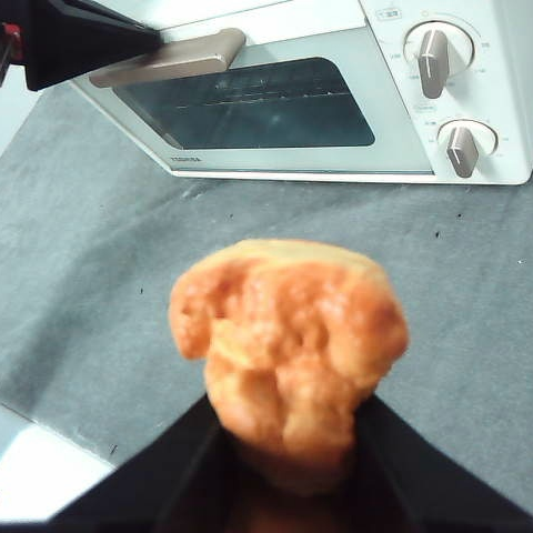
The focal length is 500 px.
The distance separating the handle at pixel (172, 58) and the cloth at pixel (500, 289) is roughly 27.0 centimeters.
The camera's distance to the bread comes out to 8.7 centimeters.
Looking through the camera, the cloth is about 34.8 centimeters away.
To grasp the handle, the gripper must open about 2.3 centimeters.
